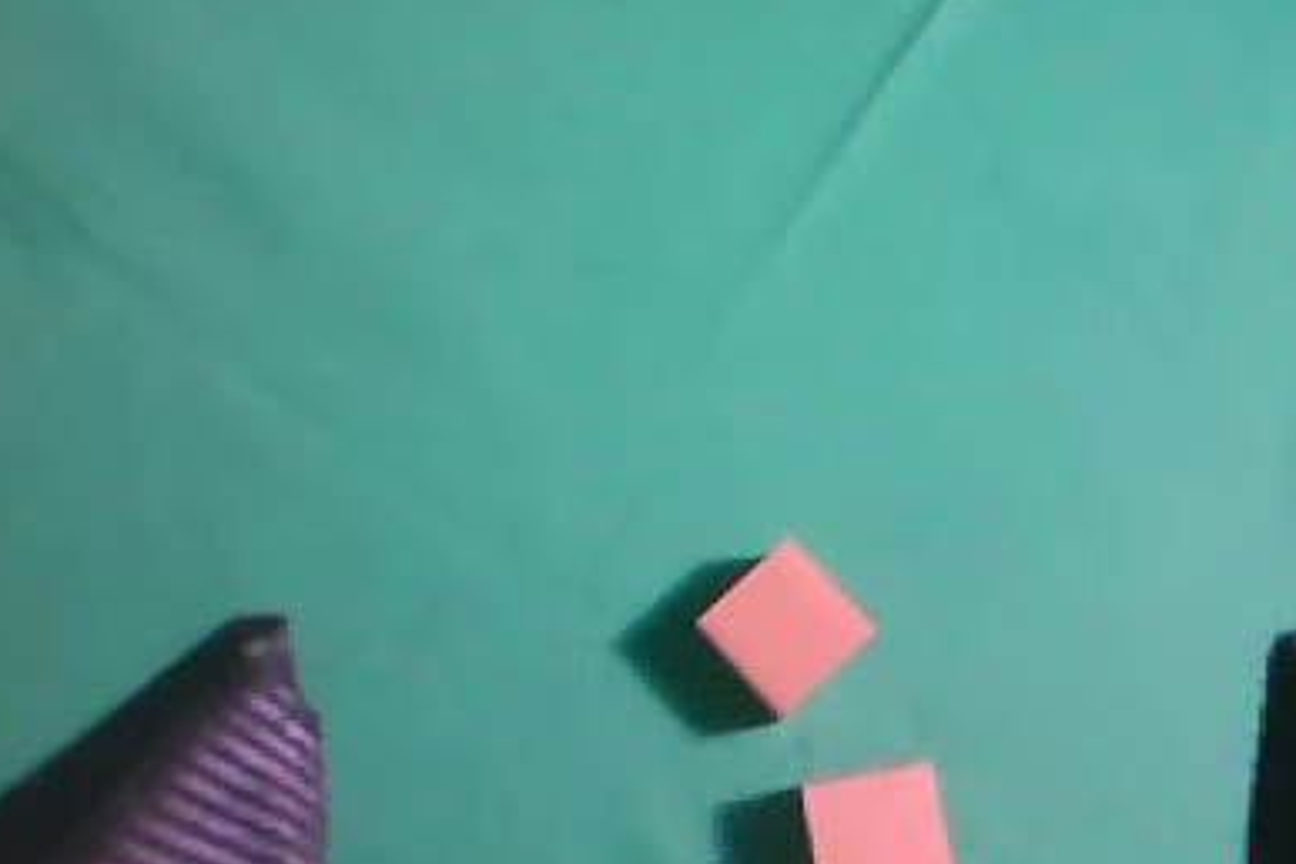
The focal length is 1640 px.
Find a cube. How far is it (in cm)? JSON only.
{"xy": [781, 624], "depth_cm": 38.3}
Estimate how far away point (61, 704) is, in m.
0.40
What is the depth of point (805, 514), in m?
0.42
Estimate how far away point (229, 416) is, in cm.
42.0
